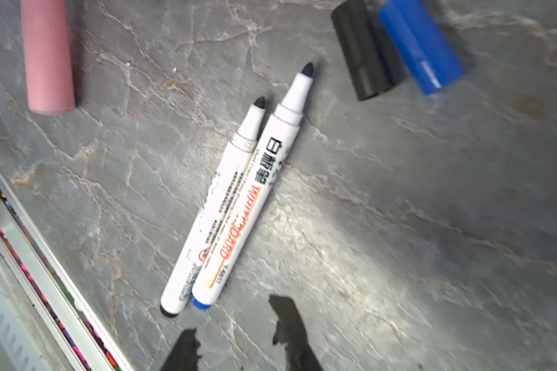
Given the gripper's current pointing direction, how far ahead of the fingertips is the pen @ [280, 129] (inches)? Approx. 2.5 inches
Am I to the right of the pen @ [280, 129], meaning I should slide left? No
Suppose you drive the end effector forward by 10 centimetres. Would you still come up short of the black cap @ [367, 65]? No
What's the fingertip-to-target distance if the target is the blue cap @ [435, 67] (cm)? Approx. 10.5 centimetres
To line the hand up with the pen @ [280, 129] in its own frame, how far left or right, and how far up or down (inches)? 0.7 inches to the right; 1.5 inches up
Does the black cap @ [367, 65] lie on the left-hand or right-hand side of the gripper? Right
